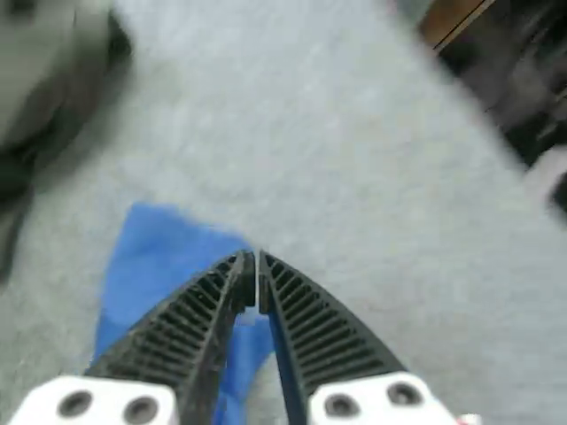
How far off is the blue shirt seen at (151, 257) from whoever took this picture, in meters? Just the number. 0.291
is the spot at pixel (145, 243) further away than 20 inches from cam Nope.
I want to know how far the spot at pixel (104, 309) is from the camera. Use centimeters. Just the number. 27.6
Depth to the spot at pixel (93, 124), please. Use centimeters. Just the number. 30.3
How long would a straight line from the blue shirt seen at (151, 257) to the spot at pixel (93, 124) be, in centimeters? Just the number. 11.0
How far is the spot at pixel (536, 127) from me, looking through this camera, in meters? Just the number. 1.276
